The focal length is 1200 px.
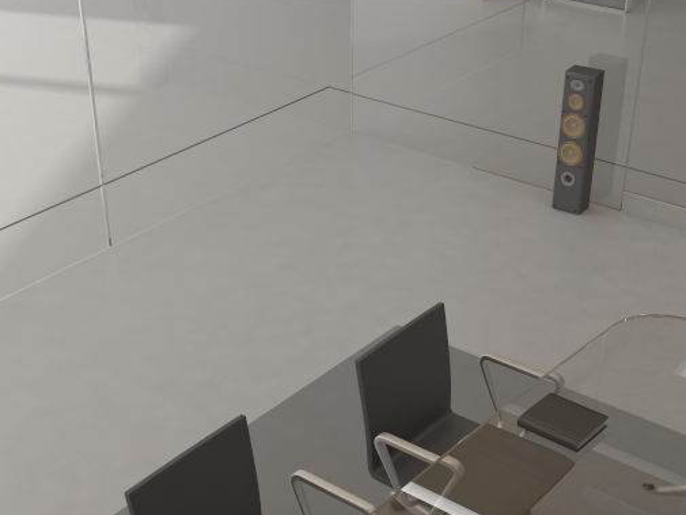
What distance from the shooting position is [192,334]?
505 cm

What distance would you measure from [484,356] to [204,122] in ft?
9.12

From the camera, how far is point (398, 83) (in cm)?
669

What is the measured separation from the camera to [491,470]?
3056 mm

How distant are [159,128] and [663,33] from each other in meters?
2.36

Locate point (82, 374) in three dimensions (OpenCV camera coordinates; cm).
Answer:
(-105, 47, 478)

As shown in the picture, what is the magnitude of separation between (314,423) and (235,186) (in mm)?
2193

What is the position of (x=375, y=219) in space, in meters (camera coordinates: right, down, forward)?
(0.16, -0.19, 6.02)

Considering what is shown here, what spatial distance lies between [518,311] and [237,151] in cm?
187

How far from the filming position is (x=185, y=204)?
610cm

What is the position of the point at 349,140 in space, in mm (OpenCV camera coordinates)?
(36, -659, 6930)

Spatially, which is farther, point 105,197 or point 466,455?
point 105,197

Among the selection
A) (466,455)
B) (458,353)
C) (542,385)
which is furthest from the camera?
(458,353)

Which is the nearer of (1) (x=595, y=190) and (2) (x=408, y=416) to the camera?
(2) (x=408, y=416)

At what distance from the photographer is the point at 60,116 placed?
530 cm

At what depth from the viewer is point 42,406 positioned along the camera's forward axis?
4575 mm

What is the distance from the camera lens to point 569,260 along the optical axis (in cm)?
563

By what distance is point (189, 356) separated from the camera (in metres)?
4.90

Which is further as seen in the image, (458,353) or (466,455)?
(458,353)

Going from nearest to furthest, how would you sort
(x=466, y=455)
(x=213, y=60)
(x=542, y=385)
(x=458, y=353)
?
(x=466, y=455)
(x=542, y=385)
(x=458, y=353)
(x=213, y=60)

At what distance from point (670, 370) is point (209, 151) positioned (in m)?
3.23

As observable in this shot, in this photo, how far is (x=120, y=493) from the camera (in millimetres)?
4102

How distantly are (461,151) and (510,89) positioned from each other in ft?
1.61
